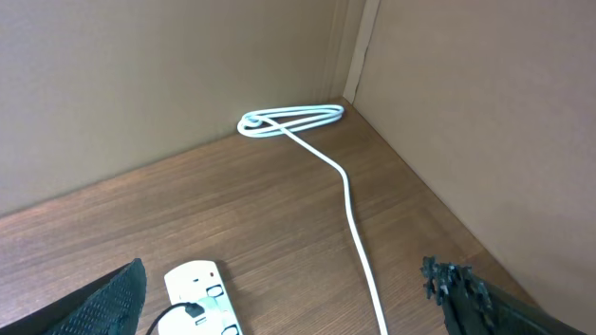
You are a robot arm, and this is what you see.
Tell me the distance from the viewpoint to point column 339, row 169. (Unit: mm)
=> Approximately 545 millimetres.
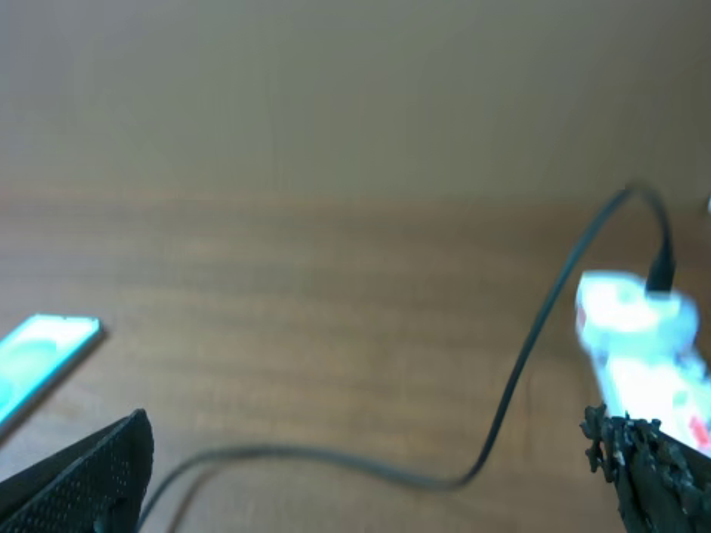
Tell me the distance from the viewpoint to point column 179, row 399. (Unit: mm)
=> Approximately 331 millimetres.
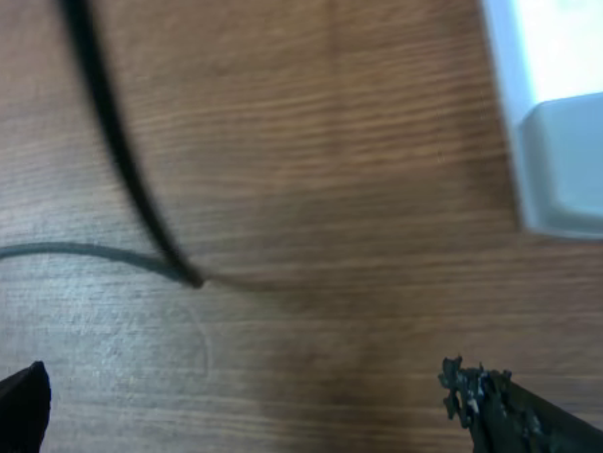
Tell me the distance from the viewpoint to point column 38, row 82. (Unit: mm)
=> Approximately 179 millimetres.
